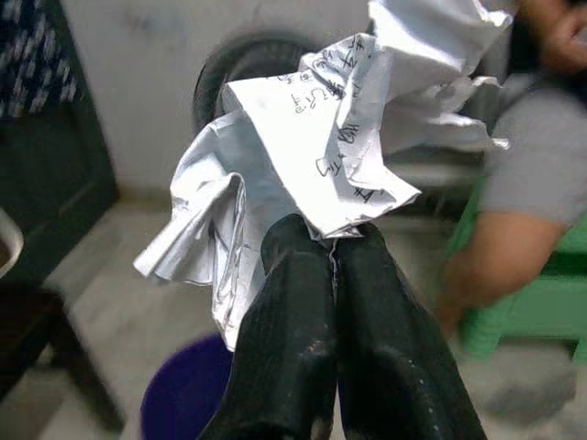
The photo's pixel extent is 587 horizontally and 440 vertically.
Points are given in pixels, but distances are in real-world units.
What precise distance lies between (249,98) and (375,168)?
4.0 centimetres

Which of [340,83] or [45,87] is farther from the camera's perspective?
[45,87]

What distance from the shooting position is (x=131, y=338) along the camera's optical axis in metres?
0.99

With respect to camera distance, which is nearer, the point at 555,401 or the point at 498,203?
the point at 498,203

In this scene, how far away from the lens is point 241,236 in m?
0.12

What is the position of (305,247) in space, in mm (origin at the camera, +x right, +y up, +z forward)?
(3, -6, 76)

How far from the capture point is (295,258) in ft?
0.23

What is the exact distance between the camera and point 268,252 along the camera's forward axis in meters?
0.09

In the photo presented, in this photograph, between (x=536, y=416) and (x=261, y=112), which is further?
(x=536, y=416)

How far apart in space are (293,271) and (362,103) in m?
0.05

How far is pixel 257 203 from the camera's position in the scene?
0.368 feet

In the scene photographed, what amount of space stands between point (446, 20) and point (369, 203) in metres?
0.04

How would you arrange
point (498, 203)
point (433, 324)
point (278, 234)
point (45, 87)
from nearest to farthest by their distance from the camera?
point (433, 324)
point (278, 234)
point (498, 203)
point (45, 87)

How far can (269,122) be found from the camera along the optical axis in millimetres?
98

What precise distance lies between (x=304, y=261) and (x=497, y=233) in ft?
2.15

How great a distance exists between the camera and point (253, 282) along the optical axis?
0.11m

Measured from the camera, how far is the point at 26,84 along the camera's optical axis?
102.8 cm

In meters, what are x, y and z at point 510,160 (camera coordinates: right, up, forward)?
(0.381, 0.099, 0.654)

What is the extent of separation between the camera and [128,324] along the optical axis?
1.04 metres

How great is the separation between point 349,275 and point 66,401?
41.37 inches

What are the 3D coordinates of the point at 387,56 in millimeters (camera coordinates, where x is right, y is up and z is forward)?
(21, 36, 83)

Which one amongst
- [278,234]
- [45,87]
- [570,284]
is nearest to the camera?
[278,234]

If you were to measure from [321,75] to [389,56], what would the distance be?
2.4 centimetres
